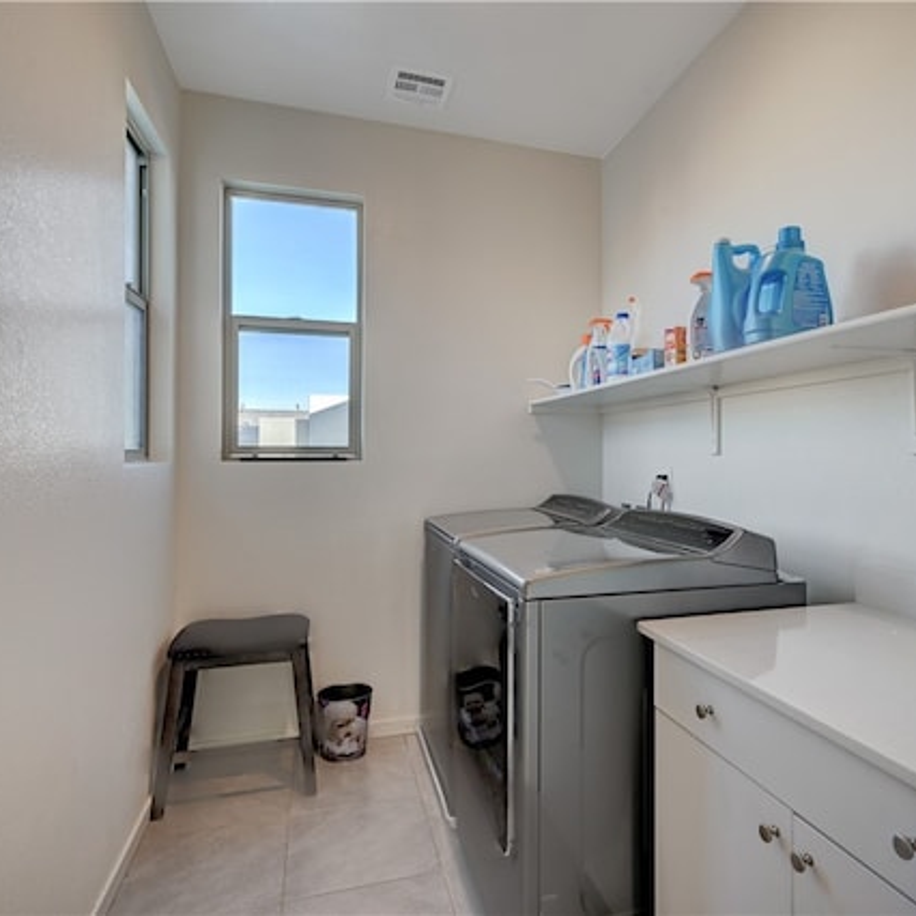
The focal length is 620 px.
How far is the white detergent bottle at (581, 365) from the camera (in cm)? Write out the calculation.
Opposite edges: (583, 333), (581, 389)
True span ≈ 24.1 cm
Span in the image = sqrt((583 - 581)^2 + (389 - 333)^2) = 56 px
Distance = focal length * true span / span in the image = 620 * 24.1 / 56 = 266.8 cm
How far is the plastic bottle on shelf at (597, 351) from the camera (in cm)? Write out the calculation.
Opposite edges: (599, 316), (595, 385)
True span ≈ 28.4 cm
Span in the image = sqrt((599 - 595)^2 + (385 - 316)^2) = 69 px
Distance = focal length * true span / span in the image = 620 * 28.4 / 69 = 255.2 cm
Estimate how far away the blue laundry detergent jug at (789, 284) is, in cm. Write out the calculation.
Opposite edges: (789, 225), (789, 335)
True span ≈ 26.8 cm
Span in the image = 335 - 225 = 110 px
Distance = focal length * true span / span in the image = 620 * 26.8 / 110 = 151.1 cm
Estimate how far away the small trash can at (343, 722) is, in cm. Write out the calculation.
Opposite edges: (344, 683), (343, 761)
True span ≈ 32.1 cm
Span in the image = sqrt((344 - 343)^2 + (761 - 683)^2) = 78 px
Distance = focal length * true span / span in the image = 620 * 32.1 / 78 = 255.2 cm
